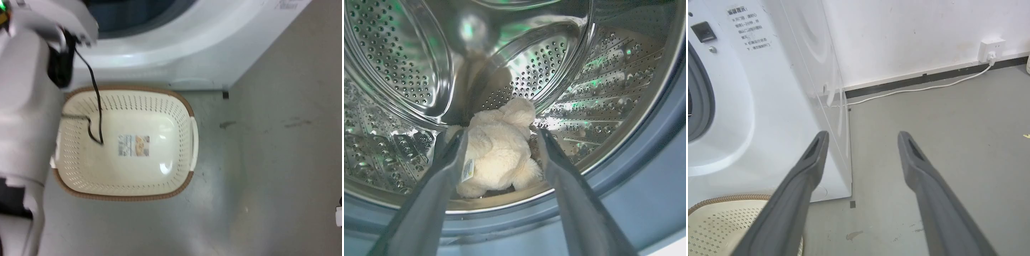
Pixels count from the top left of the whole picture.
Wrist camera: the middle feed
| line length the surface at column 373, row 224 to the grey seal at column 673, row 148 (centimeters) | 27 |
| line length the surface at column 348, row 191 to the surface at column 676, row 215 (centimeters) | 26 |
| line length the surface at column 676, row 184 to the surface at column 647, row 157 (centimeters) | 3 |
| line length the surface at column 621, row 153 to the surface at column 459, row 227 (centimeters) | 19 |
| nearest pick (the surface at column 621, row 153, the surface at column 348, row 191) | surface at column 348, row 191 |
